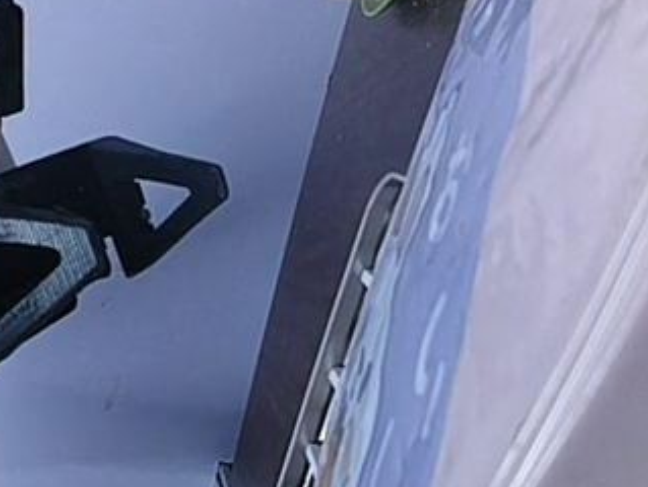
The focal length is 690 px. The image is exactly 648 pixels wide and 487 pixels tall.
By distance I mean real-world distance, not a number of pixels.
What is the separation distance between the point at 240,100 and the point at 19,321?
557 mm

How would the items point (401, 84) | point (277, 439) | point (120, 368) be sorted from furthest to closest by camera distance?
point (120, 368) → point (277, 439) → point (401, 84)

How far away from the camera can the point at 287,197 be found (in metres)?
0.763

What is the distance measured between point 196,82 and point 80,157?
460 mm

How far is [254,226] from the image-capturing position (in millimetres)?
755

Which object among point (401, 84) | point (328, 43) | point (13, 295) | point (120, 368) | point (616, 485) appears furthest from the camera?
point (328, 43)

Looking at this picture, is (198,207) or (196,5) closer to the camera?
(198,207)

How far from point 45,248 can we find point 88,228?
0.021m

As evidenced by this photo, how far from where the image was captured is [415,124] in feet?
1.413

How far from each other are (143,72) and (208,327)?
290 mm

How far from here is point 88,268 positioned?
216 millimetres

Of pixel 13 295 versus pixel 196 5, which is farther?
pixel 196 5

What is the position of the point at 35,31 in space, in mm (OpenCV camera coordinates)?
(-315, -240, 695)

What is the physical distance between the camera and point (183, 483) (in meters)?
0.737

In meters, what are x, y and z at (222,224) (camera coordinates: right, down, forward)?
(-0.110, -0.022, 0.746)

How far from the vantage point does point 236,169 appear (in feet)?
2.462

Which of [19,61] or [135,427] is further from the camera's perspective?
[135,427]

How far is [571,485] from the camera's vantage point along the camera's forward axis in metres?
0.052

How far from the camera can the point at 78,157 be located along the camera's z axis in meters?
0.301

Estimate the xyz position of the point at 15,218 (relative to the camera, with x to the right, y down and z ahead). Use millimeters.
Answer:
(-103, -10, 216)

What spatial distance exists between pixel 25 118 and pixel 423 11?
45.0cm

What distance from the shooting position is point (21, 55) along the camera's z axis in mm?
271

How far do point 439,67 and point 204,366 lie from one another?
0.456 meters
